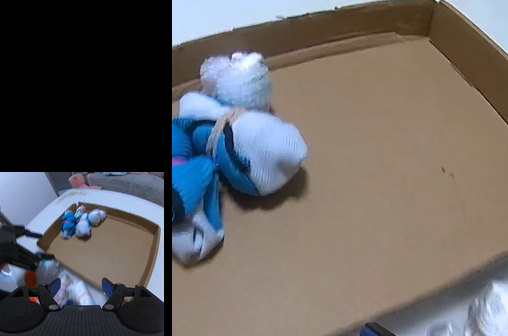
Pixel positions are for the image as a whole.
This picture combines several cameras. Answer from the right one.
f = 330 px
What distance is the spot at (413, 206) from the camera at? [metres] 0.221m
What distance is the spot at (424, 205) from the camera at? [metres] 0.223m
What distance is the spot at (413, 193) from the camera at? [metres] 0.226m
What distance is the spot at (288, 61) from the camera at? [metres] 0.279m
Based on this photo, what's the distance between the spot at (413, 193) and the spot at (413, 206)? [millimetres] 10mm
